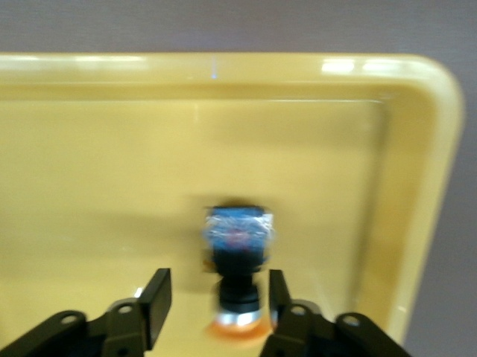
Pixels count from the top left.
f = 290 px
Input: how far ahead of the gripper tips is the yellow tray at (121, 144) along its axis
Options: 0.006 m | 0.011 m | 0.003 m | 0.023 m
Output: 0.023 m
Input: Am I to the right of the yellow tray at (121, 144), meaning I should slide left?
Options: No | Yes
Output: Yes
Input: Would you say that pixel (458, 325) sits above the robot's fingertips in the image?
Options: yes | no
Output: no
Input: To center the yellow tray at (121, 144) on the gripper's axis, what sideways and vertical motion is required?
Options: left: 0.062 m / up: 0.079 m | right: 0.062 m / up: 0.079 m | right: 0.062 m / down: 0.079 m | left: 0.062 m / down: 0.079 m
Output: left: 0.062 m / up: 0.079 m
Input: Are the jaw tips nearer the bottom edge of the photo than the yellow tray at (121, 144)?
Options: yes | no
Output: yes
